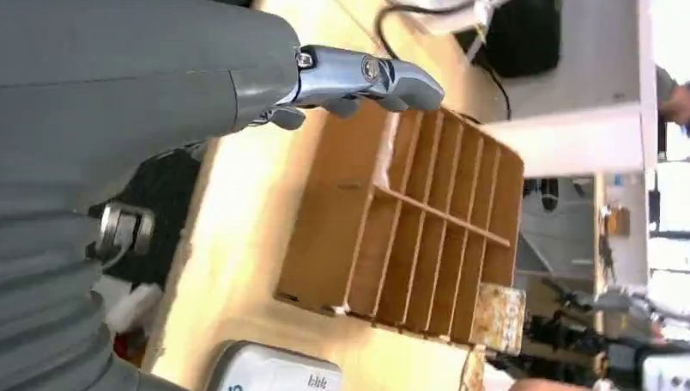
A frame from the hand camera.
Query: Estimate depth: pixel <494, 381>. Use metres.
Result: 0.764
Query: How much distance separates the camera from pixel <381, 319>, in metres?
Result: 0.306
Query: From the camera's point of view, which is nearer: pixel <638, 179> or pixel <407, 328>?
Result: pixel <407, 328>
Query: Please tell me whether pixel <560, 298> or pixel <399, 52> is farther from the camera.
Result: pixel <560, 298>
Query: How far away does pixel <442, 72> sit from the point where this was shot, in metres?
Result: 0.529
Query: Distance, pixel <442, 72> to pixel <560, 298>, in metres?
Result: 2.301
